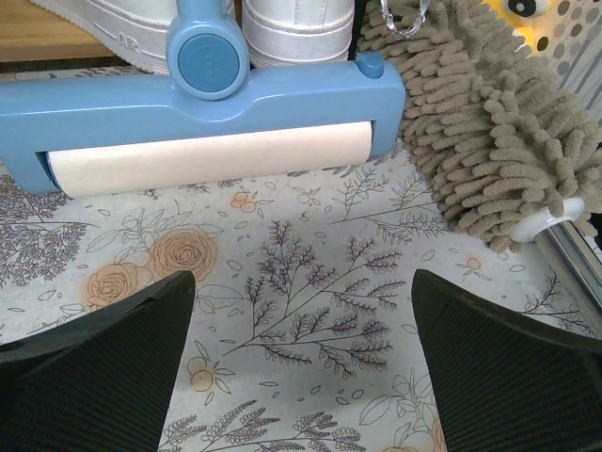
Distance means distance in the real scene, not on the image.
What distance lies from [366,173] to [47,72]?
254mm

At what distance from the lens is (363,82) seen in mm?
208

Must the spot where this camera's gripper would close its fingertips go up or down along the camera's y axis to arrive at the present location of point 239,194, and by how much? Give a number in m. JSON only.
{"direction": "up", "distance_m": 0.042}

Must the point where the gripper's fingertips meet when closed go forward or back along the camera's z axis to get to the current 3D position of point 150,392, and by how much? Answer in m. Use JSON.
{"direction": "back", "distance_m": 0.043}

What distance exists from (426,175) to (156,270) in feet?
0.61

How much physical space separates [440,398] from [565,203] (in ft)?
0.47

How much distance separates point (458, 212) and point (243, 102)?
14.8 cm

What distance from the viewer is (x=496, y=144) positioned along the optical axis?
7.92 inches

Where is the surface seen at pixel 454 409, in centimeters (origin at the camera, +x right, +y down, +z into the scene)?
(4.5, 5.3, 10.7)

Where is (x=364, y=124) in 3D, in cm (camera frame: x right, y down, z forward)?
(3.8, -6.5, 22.4)

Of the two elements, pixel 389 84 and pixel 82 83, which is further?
pixel 389 84

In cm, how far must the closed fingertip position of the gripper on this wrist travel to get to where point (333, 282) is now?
6.9

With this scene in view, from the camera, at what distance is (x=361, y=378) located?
7.43 inches

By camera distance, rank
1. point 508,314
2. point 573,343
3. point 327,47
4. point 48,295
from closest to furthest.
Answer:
point 573,343
point 508,314
point 48,295
point 327,47

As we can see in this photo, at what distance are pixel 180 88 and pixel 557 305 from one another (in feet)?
0.83

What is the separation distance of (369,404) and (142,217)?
0.17 m

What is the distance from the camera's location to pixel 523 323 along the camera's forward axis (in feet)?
0.28

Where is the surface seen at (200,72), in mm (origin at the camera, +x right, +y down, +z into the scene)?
(-51, -79, 181)

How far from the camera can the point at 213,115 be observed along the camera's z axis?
7.78 inches

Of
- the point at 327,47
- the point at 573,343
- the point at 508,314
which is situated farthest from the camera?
the point at 327,47

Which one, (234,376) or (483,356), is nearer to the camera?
(483,356)

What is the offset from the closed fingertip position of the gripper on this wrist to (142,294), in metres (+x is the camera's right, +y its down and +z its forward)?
(-0.050, 0.001, -0.036)

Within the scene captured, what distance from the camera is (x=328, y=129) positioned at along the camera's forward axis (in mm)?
220

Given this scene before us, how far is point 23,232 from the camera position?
0.698ft

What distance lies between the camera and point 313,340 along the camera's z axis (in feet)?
0.65

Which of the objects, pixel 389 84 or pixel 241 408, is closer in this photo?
pixel 241 408

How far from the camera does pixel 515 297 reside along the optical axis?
22.0 centimetres
